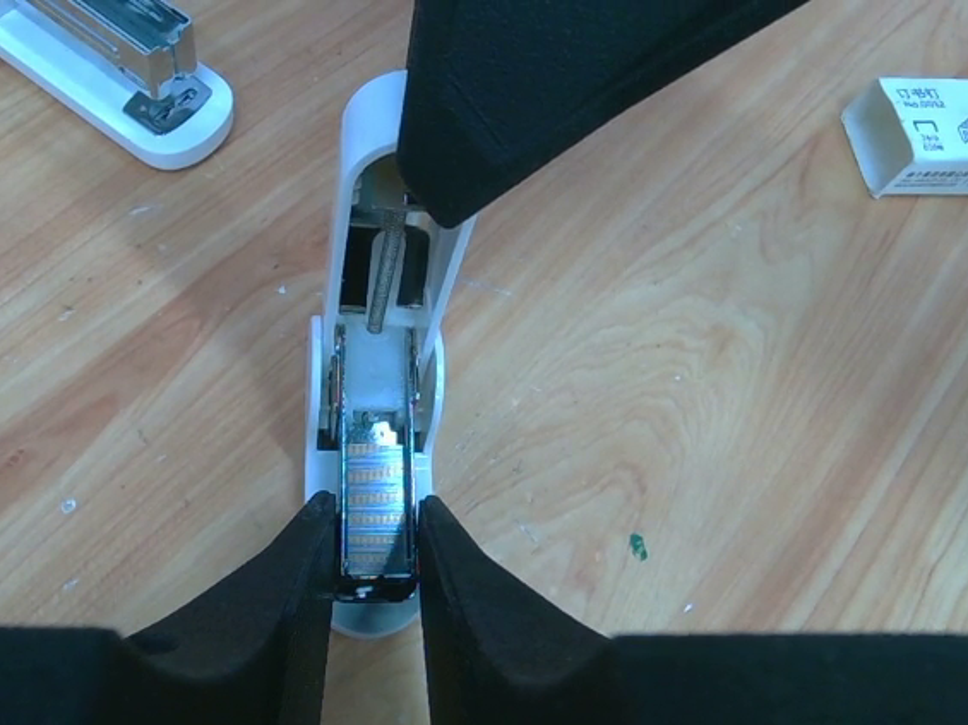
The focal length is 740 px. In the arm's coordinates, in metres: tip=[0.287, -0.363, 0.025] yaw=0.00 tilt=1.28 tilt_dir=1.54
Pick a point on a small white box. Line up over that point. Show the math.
Small white box: pixel (950, 136)
Where the gripper would land: (376, 510)
Gap right in the picture ~ 0.159 m
Gap up in the picture ~ 0.116 m
Picture right, in the arm's axes = (cos(yaw), sin(yaw)) = (cos(0.00), sin(0.00)) = (1.000, 0.000)
Picture up, in the arm's axes = (-sin(yaw), cos(yaw)) = (0.000, 1.000)
Move = gap right * picture right + gap up * picture up = 0.159 * (1.000, 0.000) + 0.116 * (0.000, 1.000) = (0.159, 0.116) m
Goal = tip + move = (0.287, -0.363) + (0.159, 0.116) = (0.446, -0.247) m
Length of the move = sqrt(0.159**2 + 0.116**2) = 0.197 m
Already lined up (within 0.02 m)? 0.197 >= 0.02, so no
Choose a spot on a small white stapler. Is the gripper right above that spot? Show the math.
Small white stapler: pixel (101, 50)
Where the gripper would land: (376, 510)
Gap right in the picture ~ -0.069 m
Gap up in the picture ~ 0.103 m
Picture right, in the arm's axes = (cos(yaw), sin(yaw)) = (cos(0.00), sin(0.00)) = (1.000, 0.000)
Picture up, in the arm's axes = (-sin(yaw), cos(yaw)) = (0.000, 1.000)
Move = gap right * picture right + gap up * picture up = -0.069 * (1.000, 0.000) + 0.103 * (0.000, 1.000) = (-0.069, 0.103) m
Goal = tip + move = (0.287, -0.363) + (-0.069, 0.103) = (0.218, -0.260) m
Length of the move = sqrt((-0.069)**2 + 0.103**2) = 0.124 m
Lined up (within 0.02 m)? 0.124 >= 0.02, so no
